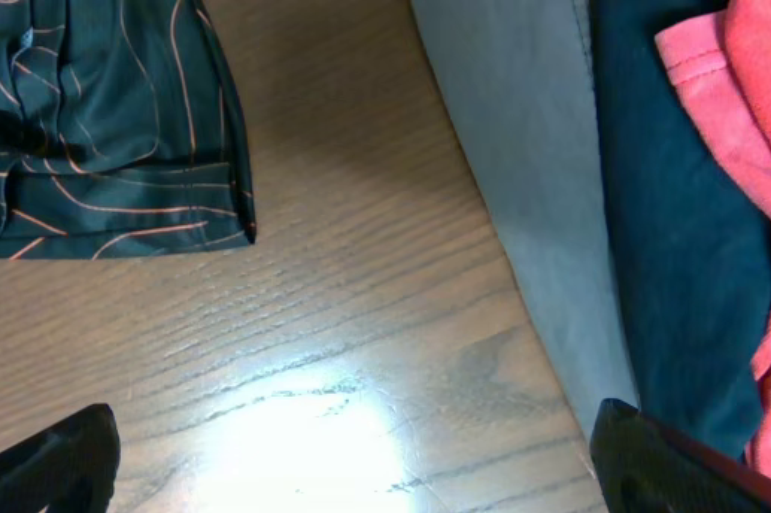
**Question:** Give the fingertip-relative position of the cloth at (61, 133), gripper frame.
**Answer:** 12.2 cm left / 3.8 cm up / 13.4 cm forward

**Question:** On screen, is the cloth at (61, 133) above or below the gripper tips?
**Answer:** above

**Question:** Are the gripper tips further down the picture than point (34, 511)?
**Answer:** no

